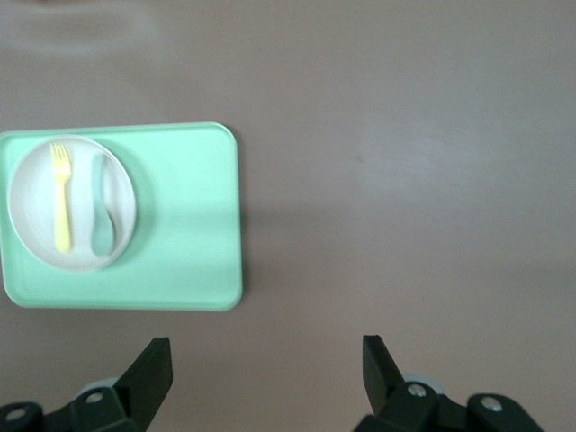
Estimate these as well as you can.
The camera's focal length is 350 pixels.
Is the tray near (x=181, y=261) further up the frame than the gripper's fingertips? Yes.
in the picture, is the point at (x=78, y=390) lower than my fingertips Yes.
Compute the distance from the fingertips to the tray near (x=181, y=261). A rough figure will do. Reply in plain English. That's about 378 millimetres.
